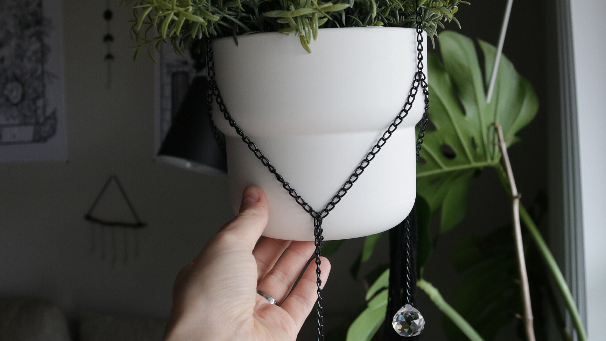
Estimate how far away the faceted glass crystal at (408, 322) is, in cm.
46.2
